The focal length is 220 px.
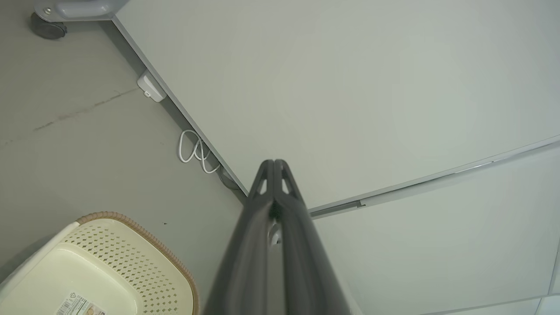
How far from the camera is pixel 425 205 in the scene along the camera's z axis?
2.774ft

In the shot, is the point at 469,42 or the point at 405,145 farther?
the point at 405,145

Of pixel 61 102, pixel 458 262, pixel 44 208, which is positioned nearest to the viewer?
pixel 44 208

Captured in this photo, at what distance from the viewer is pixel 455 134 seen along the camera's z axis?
68.5cm

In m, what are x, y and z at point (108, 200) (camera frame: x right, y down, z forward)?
(-0.399, 0.115, 0.482)

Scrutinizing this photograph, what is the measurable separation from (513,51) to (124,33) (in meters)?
1.10

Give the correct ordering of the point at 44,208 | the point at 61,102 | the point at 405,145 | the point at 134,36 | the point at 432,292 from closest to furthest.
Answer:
the point at 44,208, the point at 61,102, the point at 134,36, the point at 405,145, the point at 432,292

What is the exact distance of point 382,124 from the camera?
691 millimetres

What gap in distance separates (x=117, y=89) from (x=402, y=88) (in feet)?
2.73

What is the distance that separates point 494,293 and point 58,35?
6.965 ft

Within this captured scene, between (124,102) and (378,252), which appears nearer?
(124,102)

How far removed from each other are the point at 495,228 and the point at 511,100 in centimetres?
58.8

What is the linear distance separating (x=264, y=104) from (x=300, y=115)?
0.12 meters

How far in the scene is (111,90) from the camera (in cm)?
58.4

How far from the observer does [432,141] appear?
0.71 metres

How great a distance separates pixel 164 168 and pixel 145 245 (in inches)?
12.29

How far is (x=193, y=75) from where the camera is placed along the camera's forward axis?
2.161 feet

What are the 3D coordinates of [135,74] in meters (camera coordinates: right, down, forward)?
(-0.473, -0.250, 0.682)

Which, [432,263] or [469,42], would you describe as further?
[432,263]

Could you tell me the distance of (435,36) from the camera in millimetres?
547

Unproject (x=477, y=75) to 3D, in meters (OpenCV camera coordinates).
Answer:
(0.563, -0.216, 0.585)

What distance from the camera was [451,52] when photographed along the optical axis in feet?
1.85

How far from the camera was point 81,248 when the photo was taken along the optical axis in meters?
0.38
